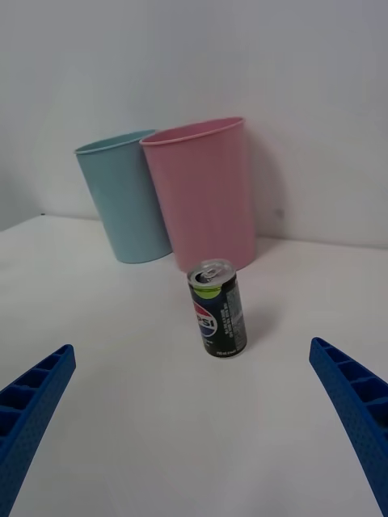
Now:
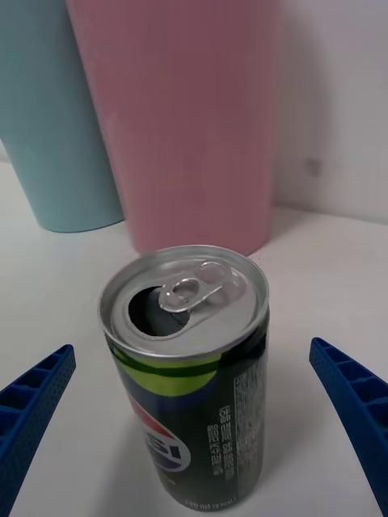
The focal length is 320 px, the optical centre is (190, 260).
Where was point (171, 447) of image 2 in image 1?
[210, 321]
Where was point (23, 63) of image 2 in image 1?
[118, 177]
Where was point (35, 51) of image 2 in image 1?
[124, 170]
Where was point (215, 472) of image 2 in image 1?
[225, 332]
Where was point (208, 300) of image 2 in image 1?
[218, 273]
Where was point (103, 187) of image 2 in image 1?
[157, 234]
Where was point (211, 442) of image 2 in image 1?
[222, 317]
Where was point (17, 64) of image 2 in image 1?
[115, 177]
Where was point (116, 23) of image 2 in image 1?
[172, 169]
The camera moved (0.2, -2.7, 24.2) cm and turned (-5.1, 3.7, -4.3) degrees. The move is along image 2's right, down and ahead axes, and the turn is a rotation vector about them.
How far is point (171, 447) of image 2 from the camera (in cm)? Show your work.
In image 1: (210, 321)
Lens distortion: small
With the camera's turn undone = (210, 321) rotated by (5.1, -3.7, 4.3) degrees = (186, 292)
Shift in y = 292 - 447 = -155 px
Pixels from centre = 292 - 260 = 32 px
Depth = (focal length * move down - pixels from centre * move ahead) / shift = (320 * (-2.7) - 32 * 24.2) / (-155) = (-864 - 774.4) / (-155) = -1638.4 / (-155) = 10.6 cm
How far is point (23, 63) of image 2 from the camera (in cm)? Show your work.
In image 1: (118, 177)
Lens distortion: too large to triangulate
Depth by eye ≈ 27.3 cm
